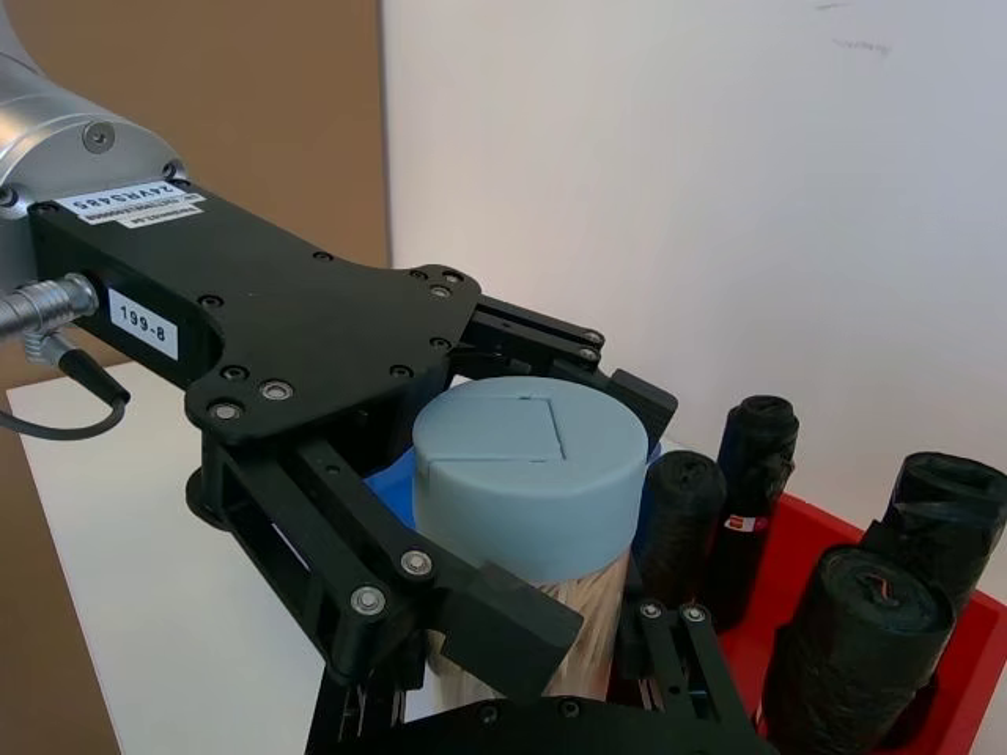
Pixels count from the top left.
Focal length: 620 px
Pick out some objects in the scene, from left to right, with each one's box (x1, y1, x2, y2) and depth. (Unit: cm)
blue plastic object: [414, 376, 648, 584]; 9.2 cm
black garbage bag roll: [633, 450, 725, 609]; 27.4 cm
black garbage bag roll: [700, 396, 799, 632]; 34.3 cm
red plastic bin: [721, 495, 1007, 755]; 32.6 cm
black garbage bag roll: [763, 546, 954, 755]; 21.5 cm
black garbage bag roll: [861, 451, 1007, 749]; 28.1 cm

